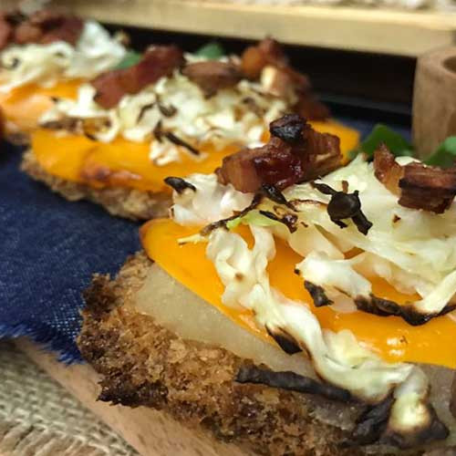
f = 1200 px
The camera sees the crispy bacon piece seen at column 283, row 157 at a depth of 0.26 metres.
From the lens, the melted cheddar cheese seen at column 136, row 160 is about 0.33 metres away.
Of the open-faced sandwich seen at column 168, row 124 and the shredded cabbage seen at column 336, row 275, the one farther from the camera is the open-faced sandwich.
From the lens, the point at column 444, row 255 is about 0.24 metres away.
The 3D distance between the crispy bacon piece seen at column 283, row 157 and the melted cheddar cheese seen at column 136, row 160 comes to 0.08 metres.
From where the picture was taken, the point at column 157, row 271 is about 0.26 metres away.
